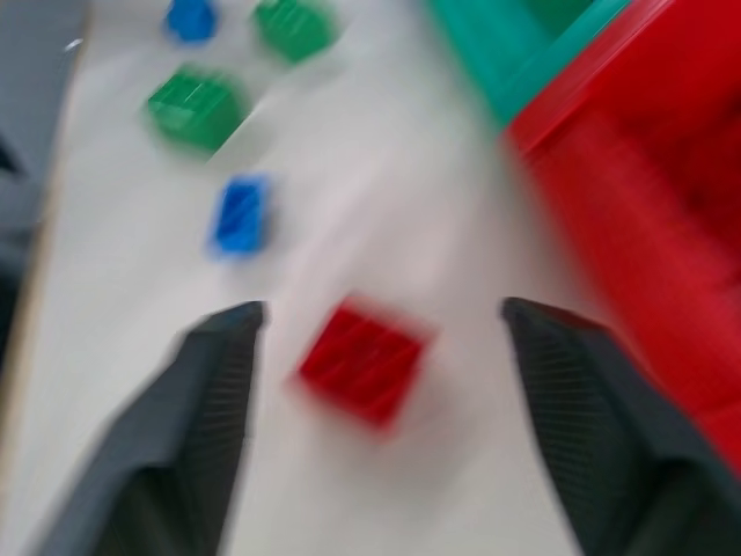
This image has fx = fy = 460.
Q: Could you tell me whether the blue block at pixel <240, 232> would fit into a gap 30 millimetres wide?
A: Yes.
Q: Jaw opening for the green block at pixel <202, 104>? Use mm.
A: Approximately 37 millimetres.
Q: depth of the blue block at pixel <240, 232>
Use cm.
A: Approximately 18.0 centimetres.
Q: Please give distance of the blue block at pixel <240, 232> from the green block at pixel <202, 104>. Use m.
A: Approximately 0.071 metres.
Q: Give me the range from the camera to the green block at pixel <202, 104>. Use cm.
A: Approximately 20.6 centimetres.
